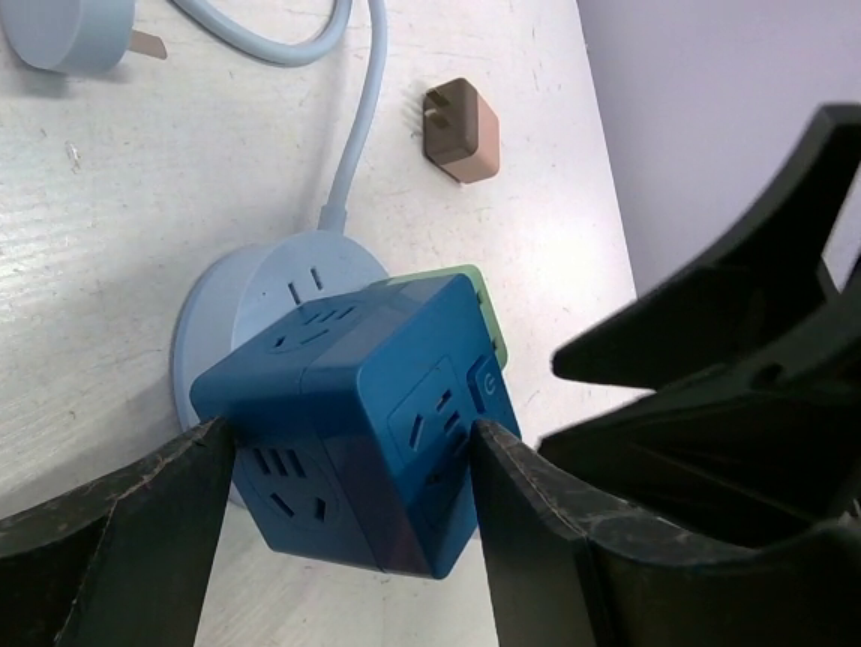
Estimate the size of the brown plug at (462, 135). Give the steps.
True size ≈ 5.5 cm
Opposite edges: (462, 78), (462, 182)
Apparent size = 182 − 78 = 104 px
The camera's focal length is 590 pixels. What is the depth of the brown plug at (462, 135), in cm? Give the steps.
Depth = focal length × true size / apparent size = 590 × 5.5 / 104 = 31.2 cm
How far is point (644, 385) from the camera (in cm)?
22.9
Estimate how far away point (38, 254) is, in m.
0.156
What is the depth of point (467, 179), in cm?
34.6
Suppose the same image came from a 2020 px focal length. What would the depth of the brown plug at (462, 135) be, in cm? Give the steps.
Depth = focal length × true size / apparent size = 2020 × 5.5 / 104 = 106.8 cm
